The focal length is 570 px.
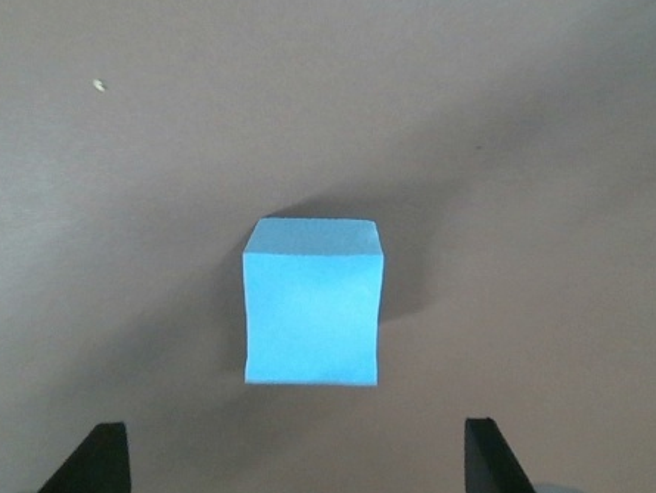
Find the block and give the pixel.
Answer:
(313, 303)

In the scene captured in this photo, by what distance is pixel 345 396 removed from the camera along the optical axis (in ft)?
1.04

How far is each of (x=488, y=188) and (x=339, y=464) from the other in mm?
176

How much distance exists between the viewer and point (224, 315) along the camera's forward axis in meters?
0.30

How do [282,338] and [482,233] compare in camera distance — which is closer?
[282,338]

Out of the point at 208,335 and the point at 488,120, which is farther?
the point at 208,335

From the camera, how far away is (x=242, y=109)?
271 millimetres

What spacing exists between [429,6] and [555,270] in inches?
5.78

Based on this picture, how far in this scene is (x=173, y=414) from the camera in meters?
0.32

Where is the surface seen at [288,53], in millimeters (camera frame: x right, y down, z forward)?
(-19, -90, 263)

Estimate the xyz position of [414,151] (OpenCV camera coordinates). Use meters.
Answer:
(0.042, -0.046, 0.276)

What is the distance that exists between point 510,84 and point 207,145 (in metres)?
0.15

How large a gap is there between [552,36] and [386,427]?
0.22 metres

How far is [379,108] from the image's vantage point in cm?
27.0

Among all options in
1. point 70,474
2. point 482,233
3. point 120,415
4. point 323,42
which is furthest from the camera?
point 120,415

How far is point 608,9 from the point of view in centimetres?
25.5

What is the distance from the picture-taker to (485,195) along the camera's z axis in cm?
28.3

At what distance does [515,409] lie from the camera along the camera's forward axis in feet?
1.05
